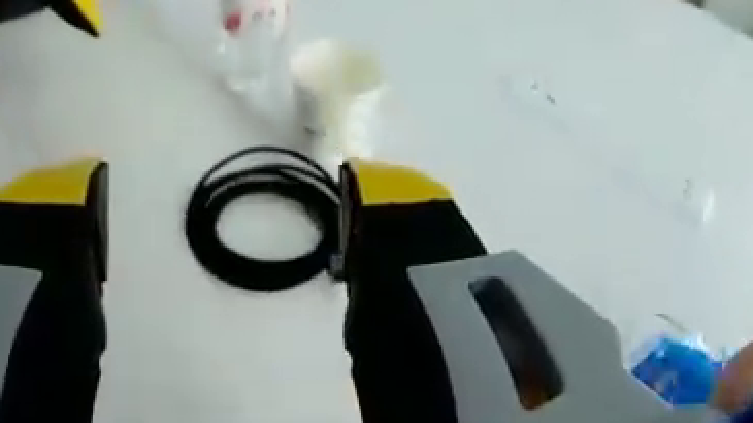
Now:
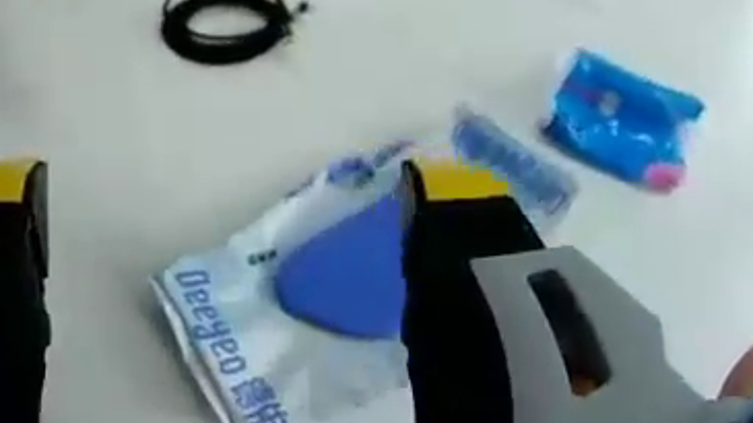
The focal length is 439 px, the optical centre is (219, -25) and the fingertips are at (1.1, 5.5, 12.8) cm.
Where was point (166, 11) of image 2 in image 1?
[199, 190]
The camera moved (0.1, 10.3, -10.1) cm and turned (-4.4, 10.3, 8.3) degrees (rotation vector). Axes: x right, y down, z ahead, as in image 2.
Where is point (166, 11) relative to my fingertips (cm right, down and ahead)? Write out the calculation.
Match in image 1: (199, 190)
Lens distortion: too large to triangulate
Depth by eye ~ 37.9 cm
Right of the camera ~ -4.7 cm
Down from the camera ~ 3.2 cm
From the fingertips = (right, down, depth) - fingertips = (-4.7, 3.2, 37.9) - (1.1, 5.5, 12.8) = (-5.8, -2.3, 25.1) cm
Between the fingers? no
